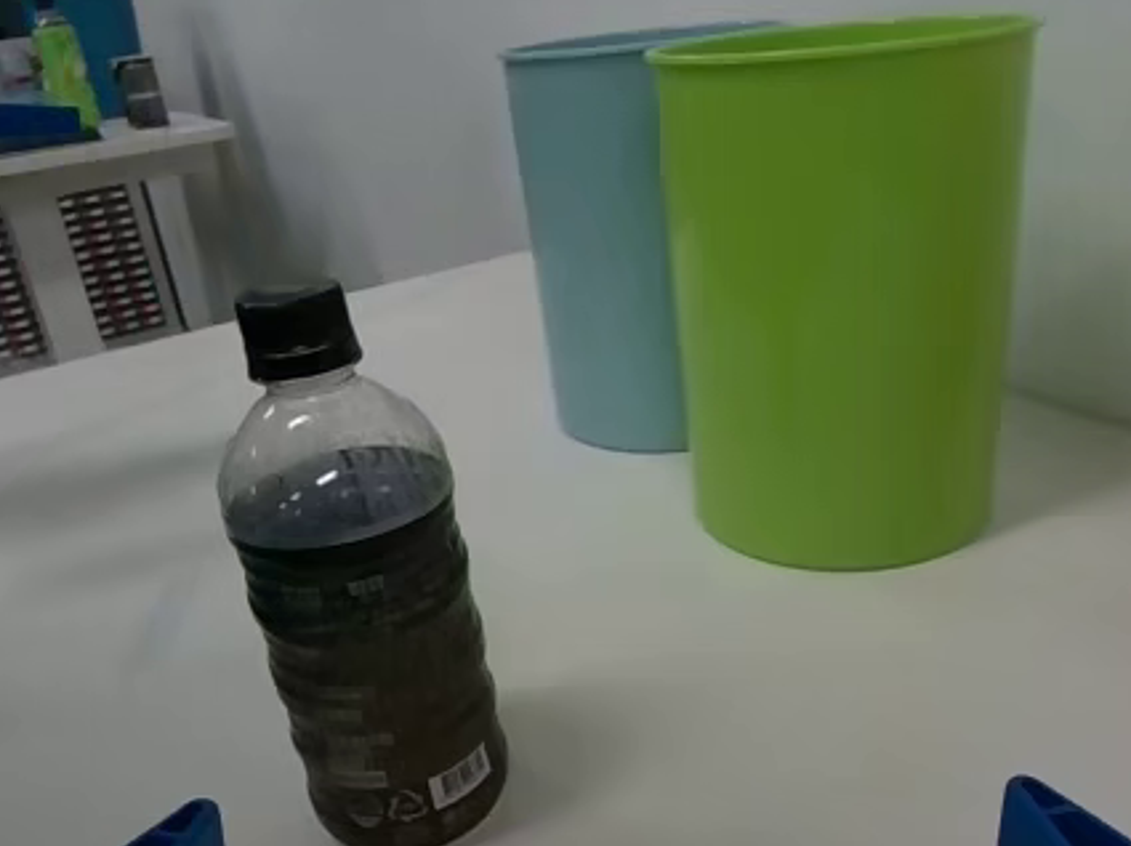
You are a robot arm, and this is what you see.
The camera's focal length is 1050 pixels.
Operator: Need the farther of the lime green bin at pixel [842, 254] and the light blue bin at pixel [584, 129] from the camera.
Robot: light blue bin
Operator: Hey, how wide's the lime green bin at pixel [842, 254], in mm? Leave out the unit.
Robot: 144
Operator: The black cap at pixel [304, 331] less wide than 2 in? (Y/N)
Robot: Y
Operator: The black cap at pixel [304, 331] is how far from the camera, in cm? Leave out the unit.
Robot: 28.1
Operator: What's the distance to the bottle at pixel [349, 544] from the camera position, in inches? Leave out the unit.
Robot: 11.4
